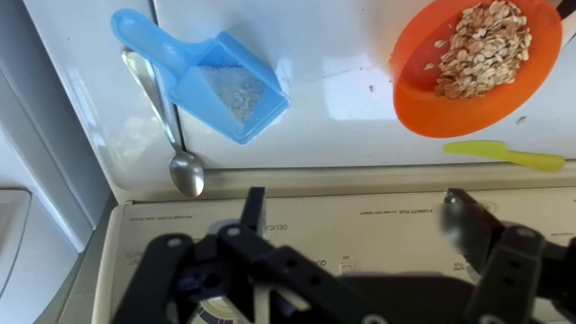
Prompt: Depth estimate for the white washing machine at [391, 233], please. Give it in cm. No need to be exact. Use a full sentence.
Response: The white washing machine at [391, 233] has a depth from the camera of 37 centimeters.

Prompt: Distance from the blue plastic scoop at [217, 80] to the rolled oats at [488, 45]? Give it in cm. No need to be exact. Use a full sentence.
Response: The distance of the rolled oats at [488, 45] from the blue plastic scoop at [217, 80] is about 22 centimeters.

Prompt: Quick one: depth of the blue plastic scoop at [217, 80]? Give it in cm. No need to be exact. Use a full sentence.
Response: The distance from the camera to the blue plastic scoop at [217, 80] comes out to 27 centimeters.

